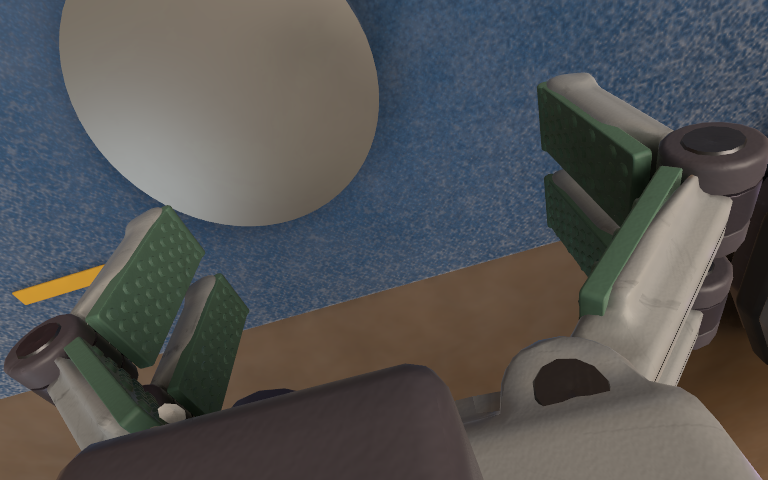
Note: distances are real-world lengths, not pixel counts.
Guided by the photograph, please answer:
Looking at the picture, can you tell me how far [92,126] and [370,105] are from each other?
0.187m

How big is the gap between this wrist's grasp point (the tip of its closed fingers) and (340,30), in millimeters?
176

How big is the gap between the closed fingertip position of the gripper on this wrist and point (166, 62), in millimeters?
208

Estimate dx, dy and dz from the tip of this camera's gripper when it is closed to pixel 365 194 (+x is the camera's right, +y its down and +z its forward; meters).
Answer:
(-0.013, -0.034, 0.248)

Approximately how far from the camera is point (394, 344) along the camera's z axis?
0.536 m

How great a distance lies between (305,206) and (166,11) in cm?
15.4

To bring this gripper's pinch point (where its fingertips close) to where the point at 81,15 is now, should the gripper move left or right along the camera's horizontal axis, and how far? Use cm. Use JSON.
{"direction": "left", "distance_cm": 17.1}

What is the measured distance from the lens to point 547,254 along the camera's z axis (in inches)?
18.52

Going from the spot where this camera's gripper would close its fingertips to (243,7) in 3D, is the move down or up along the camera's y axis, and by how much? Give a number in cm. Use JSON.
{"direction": "up", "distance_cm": 13.0}

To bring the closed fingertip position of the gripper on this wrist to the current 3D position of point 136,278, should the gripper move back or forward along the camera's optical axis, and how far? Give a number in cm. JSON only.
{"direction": "back", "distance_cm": 3.0}

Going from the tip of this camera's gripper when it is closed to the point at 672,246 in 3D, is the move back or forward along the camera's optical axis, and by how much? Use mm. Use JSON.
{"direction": "back", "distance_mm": 72}

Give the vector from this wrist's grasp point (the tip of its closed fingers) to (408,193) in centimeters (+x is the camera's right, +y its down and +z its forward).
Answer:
(2.7, -3.5, 25.2)

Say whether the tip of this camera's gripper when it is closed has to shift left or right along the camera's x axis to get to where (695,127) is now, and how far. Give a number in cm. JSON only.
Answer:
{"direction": "right", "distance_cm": 6.2}

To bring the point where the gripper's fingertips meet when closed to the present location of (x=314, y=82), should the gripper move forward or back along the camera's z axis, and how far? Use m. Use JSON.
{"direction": "forward", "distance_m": 0.141}

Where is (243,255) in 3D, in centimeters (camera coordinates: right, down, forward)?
(-13.9, 1.5, 41.0)

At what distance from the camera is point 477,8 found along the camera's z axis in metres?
0.301

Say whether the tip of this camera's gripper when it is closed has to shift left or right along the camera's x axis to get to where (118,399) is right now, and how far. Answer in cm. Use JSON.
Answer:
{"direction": "left", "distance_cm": 4.0}

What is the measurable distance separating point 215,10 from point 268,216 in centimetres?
14.7

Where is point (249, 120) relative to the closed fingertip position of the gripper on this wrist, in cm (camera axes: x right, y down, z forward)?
(-8.8, -7.4, 15.1)

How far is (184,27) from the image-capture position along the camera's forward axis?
250 millimetres
